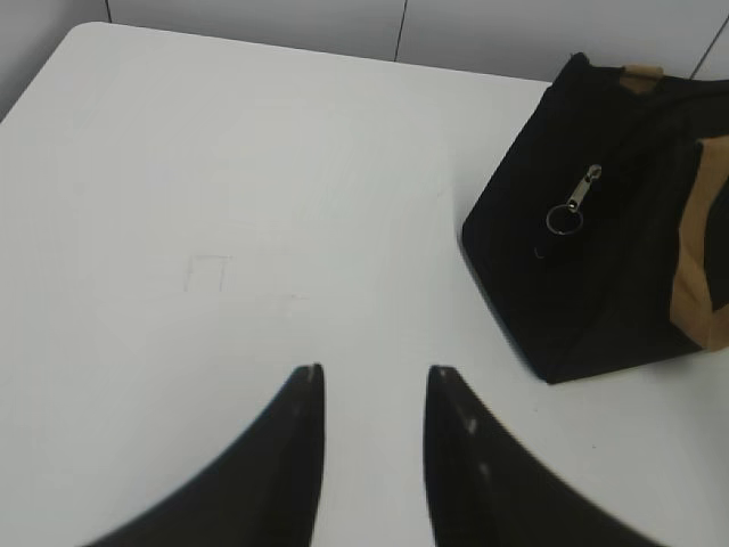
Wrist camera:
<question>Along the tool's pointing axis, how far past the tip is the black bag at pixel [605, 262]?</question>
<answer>approximately 20.7 centimeters</answer>
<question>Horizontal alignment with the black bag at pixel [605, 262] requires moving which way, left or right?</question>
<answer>right</answer>
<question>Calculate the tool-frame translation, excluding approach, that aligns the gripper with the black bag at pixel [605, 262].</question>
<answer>13.6 centimeters right; 4.5 centimeters down</answer>
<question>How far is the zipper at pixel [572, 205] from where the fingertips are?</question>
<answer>approximately 26.7 centimeters</answer>
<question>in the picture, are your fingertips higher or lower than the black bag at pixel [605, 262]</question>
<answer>lower</answer>
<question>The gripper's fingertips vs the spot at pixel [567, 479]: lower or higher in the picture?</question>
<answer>higher</answer>
